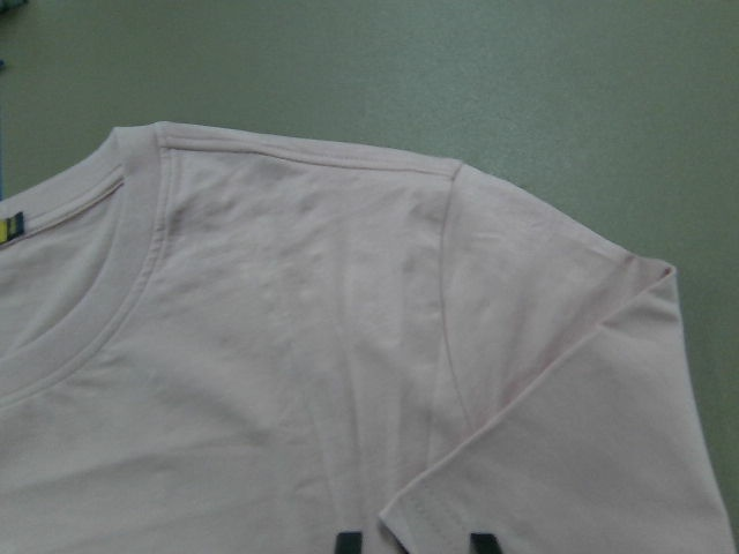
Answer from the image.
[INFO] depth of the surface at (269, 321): 8.2in
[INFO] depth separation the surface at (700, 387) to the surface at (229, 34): 2.8in
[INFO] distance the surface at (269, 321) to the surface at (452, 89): 5.0in
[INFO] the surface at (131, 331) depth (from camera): 8.5in
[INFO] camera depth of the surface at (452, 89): 9.1in
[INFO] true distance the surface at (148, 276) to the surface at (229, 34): 4.9in
